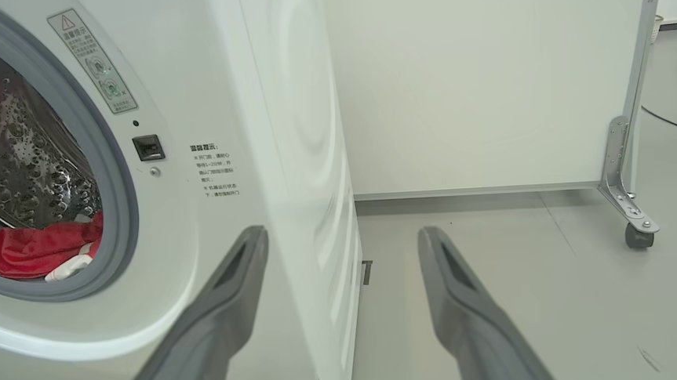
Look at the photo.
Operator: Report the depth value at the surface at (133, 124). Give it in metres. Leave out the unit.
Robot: 0.307
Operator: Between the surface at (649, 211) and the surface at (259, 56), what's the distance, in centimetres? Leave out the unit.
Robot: 100.0
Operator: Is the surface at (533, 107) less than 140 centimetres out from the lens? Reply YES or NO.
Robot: YES
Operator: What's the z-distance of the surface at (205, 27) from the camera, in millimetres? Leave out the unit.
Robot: 261
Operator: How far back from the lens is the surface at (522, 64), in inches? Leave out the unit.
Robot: 32.3
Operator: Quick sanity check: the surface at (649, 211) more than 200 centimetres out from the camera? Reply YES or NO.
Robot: NO
